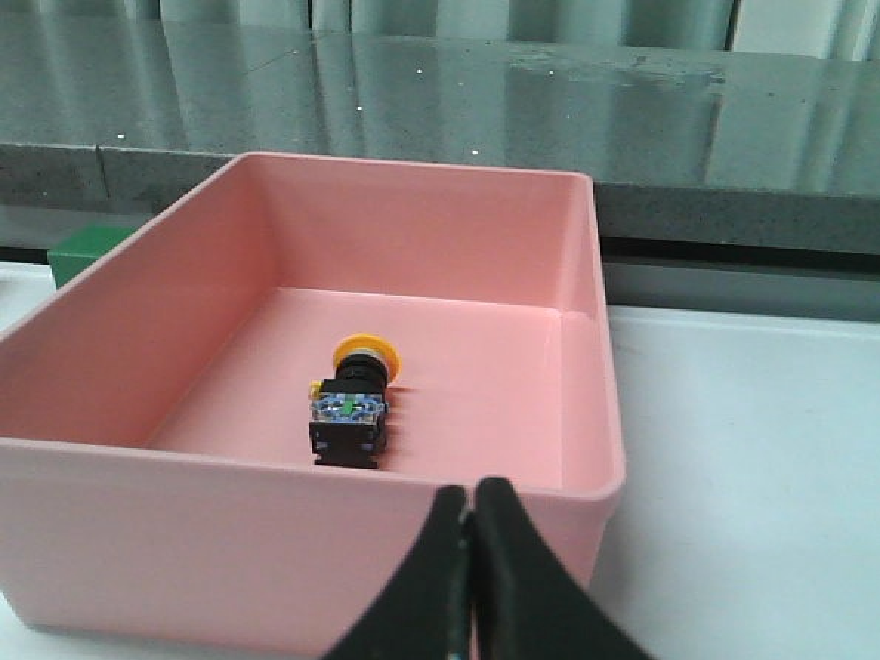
Operator: Tell me which way, left or right, the TCP should go for the pink bin seen at x=169, y=511.
Robot: left
Operator: If the end effector travels 5 cm straight along where it's pointed, does it stop short of the pink bin seen at x=169, y=511?
Robot: yes
